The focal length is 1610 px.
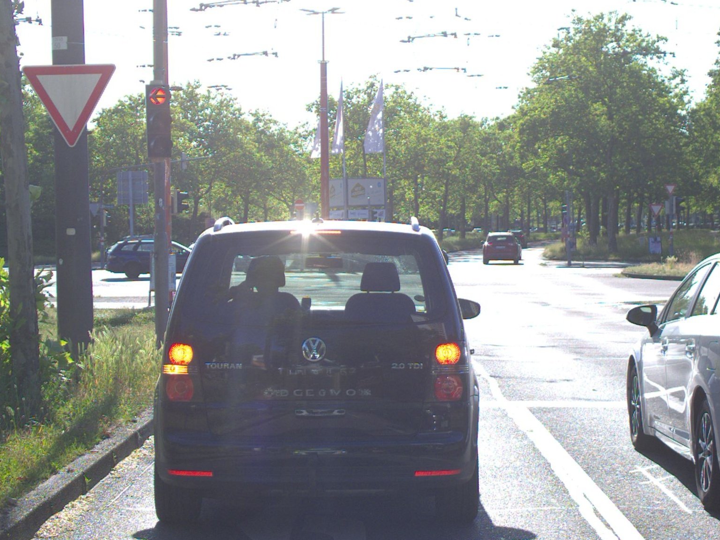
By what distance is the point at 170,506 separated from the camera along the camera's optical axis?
836cm

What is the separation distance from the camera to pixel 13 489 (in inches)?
355

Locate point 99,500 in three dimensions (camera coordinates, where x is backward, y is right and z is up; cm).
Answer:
(-946, -153, -134)

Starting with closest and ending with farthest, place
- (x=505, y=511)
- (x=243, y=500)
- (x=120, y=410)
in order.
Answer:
(x=243, y=500), (x=505, y=511), (x=120, y=410)

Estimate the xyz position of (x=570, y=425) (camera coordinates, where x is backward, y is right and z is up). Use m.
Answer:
(-13.35, 1.75, -1.28)

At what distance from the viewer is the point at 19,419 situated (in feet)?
38.2

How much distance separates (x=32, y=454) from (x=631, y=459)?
4192 mm

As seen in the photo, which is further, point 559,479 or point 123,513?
point 559,479

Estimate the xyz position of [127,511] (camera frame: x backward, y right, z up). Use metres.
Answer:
(-9.24, -1.33, -1.37)

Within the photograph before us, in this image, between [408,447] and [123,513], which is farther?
[123,513]

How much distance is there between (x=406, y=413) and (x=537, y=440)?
4.57 metres

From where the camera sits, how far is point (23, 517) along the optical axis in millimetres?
8155

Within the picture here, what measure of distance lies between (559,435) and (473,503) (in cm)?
454

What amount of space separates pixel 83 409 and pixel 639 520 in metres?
5.27

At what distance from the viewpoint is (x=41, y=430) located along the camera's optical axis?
11.5m

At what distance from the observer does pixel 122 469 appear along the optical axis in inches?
414

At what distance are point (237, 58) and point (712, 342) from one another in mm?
24905

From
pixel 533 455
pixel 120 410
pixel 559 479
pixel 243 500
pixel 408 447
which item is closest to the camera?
pixel 408 447

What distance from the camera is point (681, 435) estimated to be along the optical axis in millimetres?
10439

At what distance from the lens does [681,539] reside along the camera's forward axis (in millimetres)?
8251

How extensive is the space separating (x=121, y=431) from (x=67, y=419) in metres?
0.81

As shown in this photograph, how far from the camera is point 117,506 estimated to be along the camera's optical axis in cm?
934
